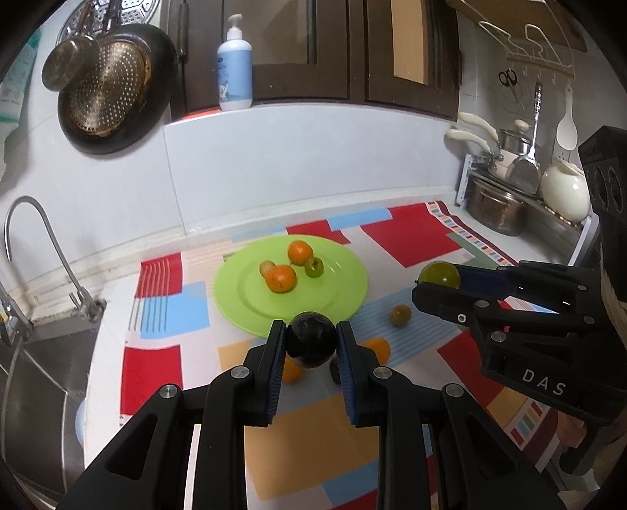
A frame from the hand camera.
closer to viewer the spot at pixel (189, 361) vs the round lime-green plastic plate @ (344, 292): spot at pixel (189, 361)
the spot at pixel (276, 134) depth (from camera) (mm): 367
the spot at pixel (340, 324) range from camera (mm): 116
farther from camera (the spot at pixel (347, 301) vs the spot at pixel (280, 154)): spot at pixel (280, 154)
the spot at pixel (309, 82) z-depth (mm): 380
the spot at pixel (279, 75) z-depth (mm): 354
